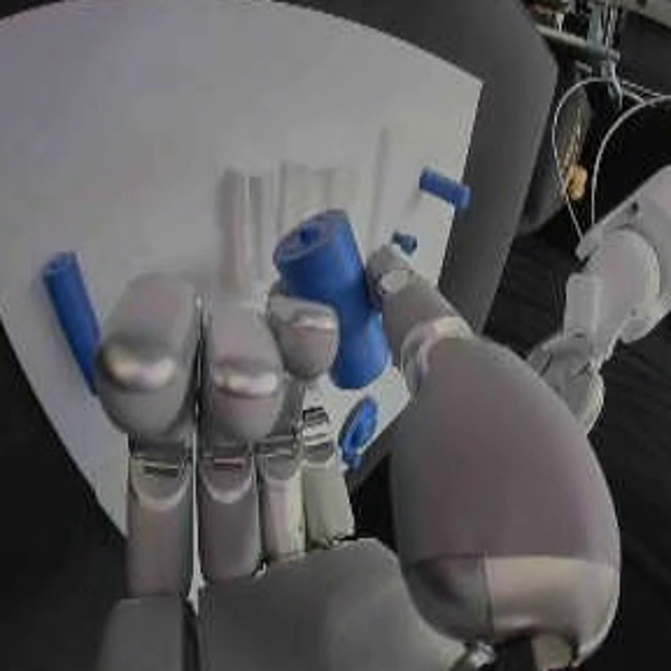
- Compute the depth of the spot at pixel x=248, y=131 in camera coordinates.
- 133 mm
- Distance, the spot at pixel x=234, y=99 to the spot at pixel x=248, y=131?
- 15 mm
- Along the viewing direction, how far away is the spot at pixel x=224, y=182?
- 136 mm
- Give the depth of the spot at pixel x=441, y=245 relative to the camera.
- 339 mm
